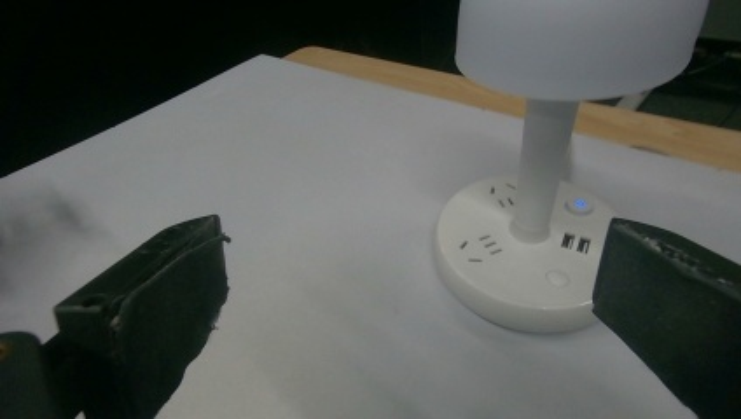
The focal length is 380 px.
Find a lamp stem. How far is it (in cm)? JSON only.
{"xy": [549, 116], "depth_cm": 17.7}
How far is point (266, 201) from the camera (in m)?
0.341
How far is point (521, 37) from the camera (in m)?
0.134
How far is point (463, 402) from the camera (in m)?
0.198
